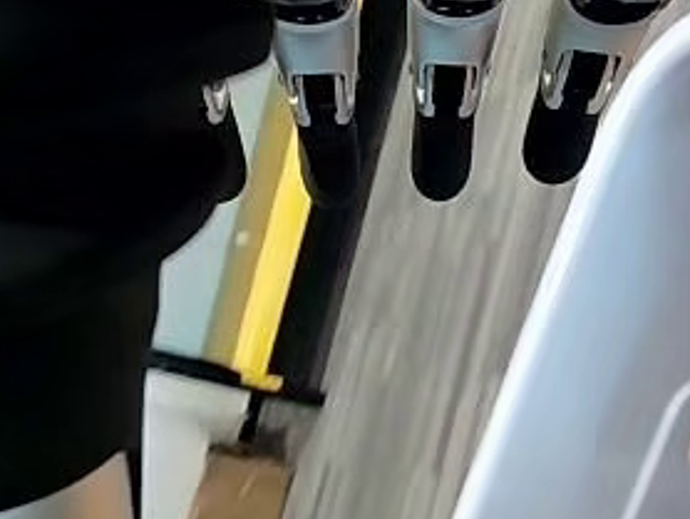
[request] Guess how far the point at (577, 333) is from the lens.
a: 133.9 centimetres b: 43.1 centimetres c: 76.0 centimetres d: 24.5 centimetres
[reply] d
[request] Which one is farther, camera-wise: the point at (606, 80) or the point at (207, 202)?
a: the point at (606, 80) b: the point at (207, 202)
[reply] a
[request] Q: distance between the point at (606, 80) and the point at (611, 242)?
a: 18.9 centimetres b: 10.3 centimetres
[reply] b
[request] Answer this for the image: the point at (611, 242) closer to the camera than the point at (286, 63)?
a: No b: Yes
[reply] a
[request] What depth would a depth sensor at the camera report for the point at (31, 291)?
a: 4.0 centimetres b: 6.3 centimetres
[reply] b
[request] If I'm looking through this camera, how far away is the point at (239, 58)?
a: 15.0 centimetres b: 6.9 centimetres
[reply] b
